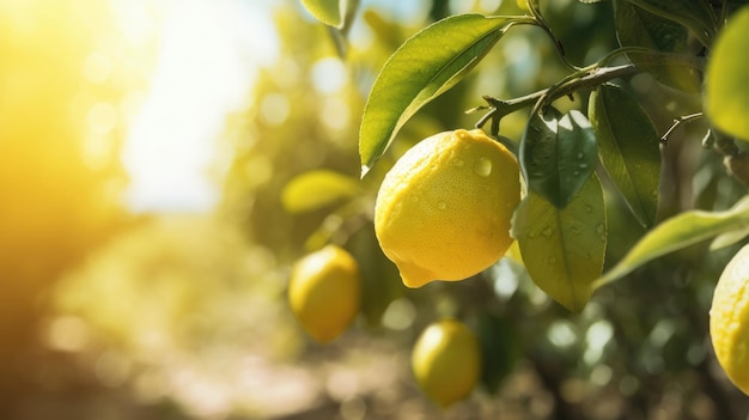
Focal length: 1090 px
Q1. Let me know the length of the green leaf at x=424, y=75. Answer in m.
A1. 0.100 metres

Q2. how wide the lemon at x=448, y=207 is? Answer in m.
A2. 0.068 metres

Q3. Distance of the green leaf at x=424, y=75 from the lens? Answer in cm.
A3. 53.1 centimetres

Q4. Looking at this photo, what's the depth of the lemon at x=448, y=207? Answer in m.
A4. 0.522 metres

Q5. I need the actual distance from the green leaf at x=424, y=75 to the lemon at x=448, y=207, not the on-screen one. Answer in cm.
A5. 6.6 centimetres

